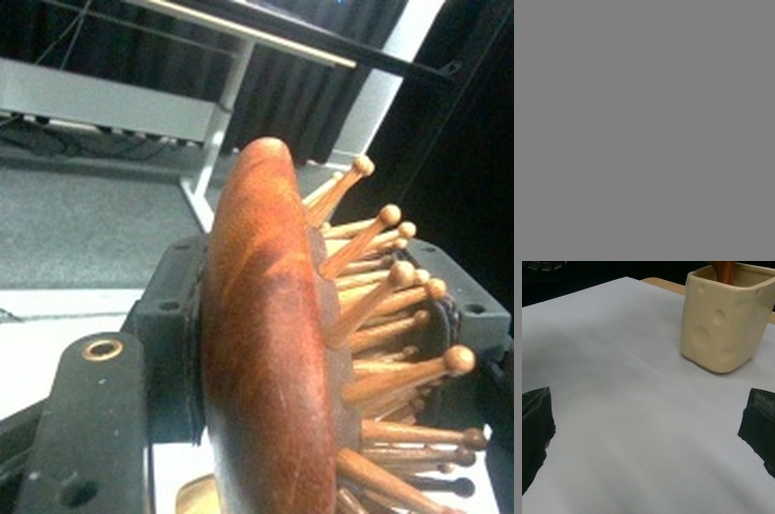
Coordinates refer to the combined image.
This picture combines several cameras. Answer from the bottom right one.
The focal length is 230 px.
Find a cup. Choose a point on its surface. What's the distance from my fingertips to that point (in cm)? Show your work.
Where the fingertips would meet: pixel (642, 400), depth ~ 11.2 cm
Cup: pixel (729, 319), depth ~ 24.1 cm
Ahead = object depth - fingertip depth = 24.1 - 11.2 = 12.9 cm
Right of the fingertips ~ 10.2 cm
Down from the fingertips ~ -7.8 cm
Total distance = sqrt(ahead**2 + right**2 + down**2) = sqrt(12.9**2 + 10.2**2 + (-7.8)**2) = 18.2 cm
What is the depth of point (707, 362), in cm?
28.8
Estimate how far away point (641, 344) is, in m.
0.36
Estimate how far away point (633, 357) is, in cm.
33.9
